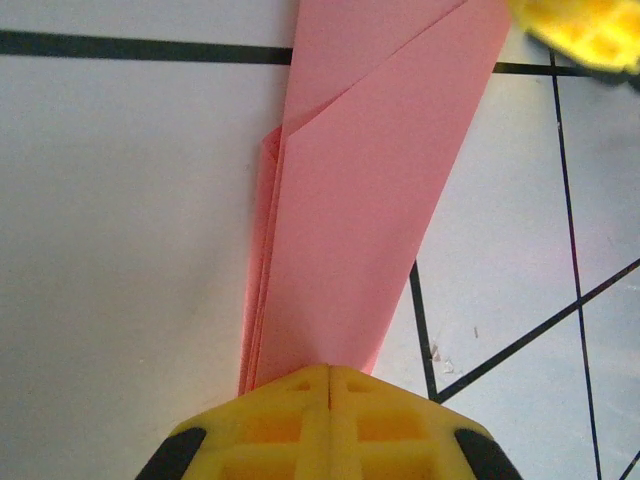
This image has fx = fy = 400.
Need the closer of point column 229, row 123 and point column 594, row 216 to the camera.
Point column 229, row 123.

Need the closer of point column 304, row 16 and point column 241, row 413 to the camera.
Point column 241, row 413.

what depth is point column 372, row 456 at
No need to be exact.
Around 6 cm.

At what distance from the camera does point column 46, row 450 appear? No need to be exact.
Around 7 cm.

